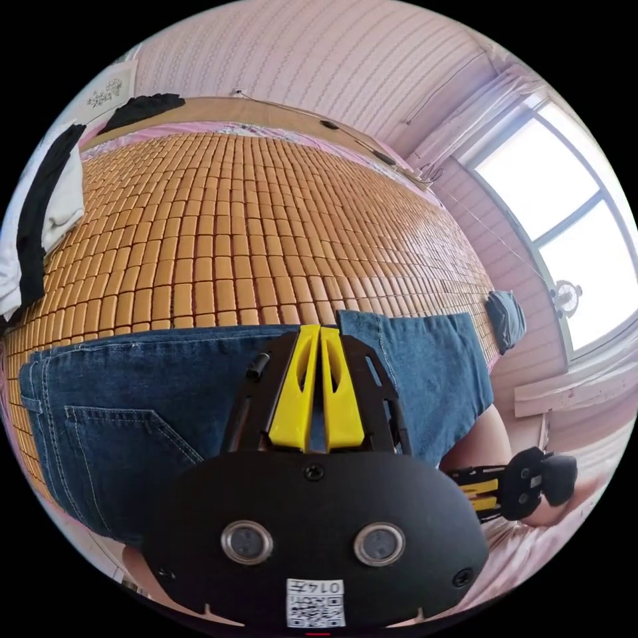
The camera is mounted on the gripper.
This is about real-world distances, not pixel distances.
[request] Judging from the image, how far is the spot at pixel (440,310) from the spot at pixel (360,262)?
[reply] roughly 283 millimeters
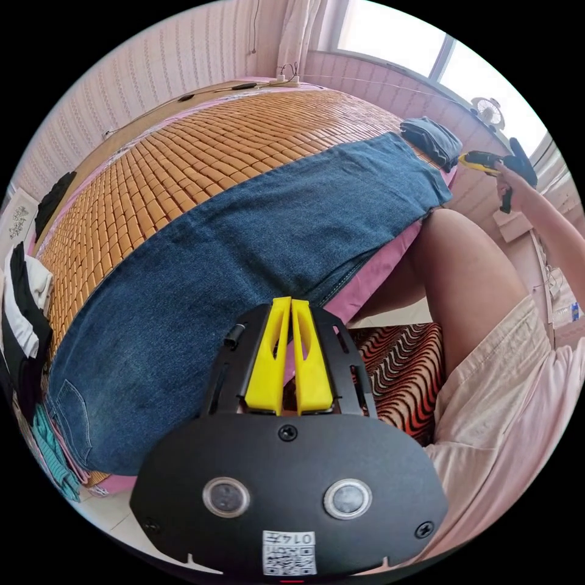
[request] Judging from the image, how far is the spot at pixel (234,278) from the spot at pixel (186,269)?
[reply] roughly 71 millimeters
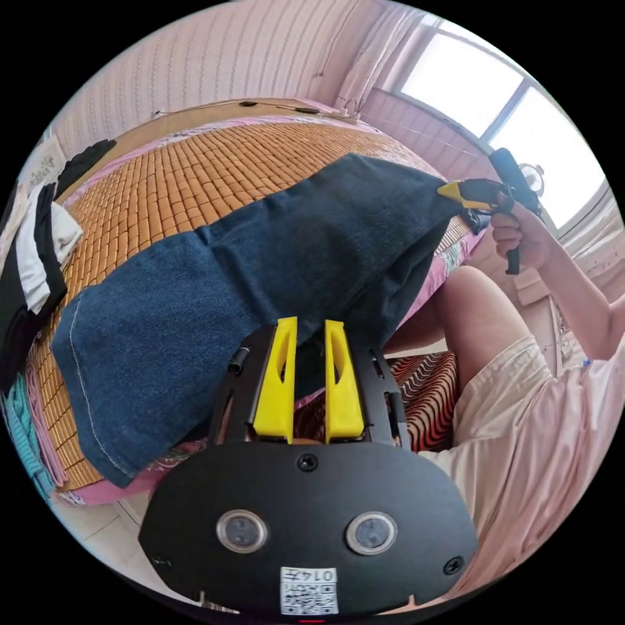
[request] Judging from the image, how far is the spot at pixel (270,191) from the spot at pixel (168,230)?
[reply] roughly 251 millimeters
